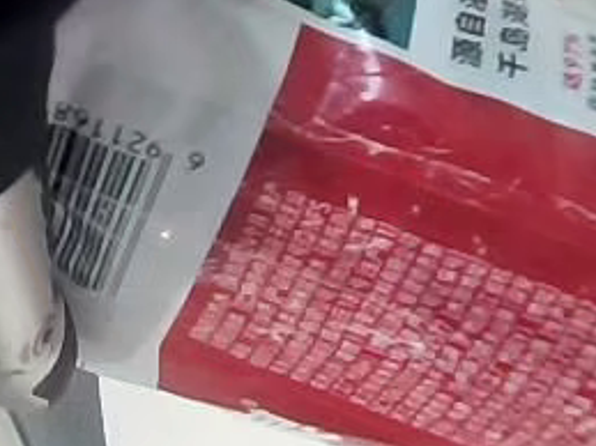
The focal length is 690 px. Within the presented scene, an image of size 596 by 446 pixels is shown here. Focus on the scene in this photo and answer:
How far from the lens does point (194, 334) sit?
0.087 m

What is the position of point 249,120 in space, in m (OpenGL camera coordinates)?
(-0.005, 0.011, -0.077)

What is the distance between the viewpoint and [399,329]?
0.289 feet

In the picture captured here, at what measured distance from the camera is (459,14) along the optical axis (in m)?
0.088

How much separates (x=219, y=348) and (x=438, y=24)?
48mm

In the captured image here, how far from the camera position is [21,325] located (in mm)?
74

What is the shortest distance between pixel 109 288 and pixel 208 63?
3.0 cm

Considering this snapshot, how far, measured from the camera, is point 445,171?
82 millimetres

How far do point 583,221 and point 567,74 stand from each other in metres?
0.018

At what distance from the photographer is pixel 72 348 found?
0.085 m

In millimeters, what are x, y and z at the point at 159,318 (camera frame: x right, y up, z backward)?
(-17, -12, -86)

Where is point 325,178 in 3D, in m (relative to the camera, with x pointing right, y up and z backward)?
(0.003, 0.005, -0.080)

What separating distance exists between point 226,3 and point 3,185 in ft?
0.110

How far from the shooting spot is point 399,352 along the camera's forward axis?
0.089 m

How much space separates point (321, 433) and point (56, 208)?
1.82 inches

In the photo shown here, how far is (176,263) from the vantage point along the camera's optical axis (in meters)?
0.082

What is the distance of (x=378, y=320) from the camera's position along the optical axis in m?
0.087
